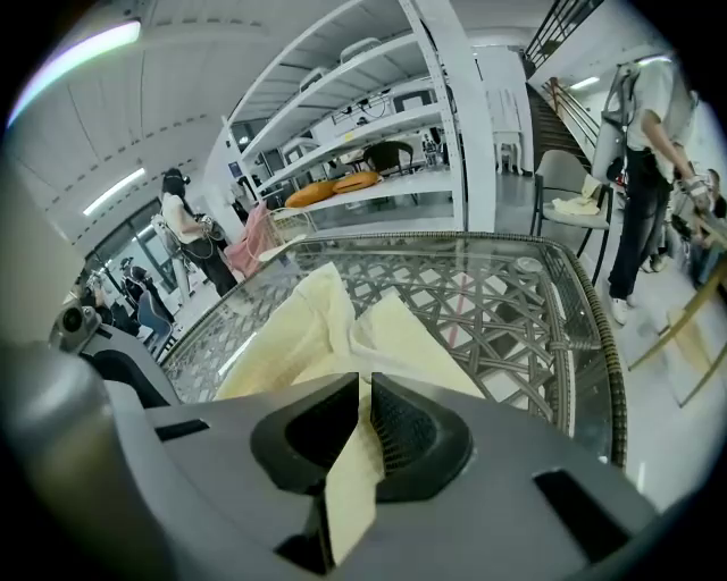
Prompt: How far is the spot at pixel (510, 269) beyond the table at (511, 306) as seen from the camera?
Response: 0.032 m, approximately.

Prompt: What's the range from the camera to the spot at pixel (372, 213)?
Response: Estimated at 1.888 m.

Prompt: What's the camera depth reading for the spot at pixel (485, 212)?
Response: I'd estimate 1.152 m.

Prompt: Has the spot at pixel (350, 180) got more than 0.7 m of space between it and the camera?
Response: Yes.

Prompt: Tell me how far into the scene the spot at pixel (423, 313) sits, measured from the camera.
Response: 0.178 m.

